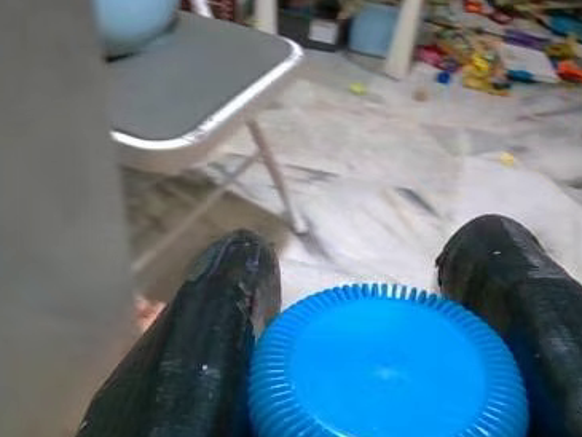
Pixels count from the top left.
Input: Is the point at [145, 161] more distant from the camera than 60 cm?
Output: Yes
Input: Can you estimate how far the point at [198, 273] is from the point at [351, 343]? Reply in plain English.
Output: Somewhere around 2.4 cm.
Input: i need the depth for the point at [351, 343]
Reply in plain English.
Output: I'd estimate 7.1 cm.
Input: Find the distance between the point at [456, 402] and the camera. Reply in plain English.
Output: The point at [456, 402] sits about 6.4 cm away.
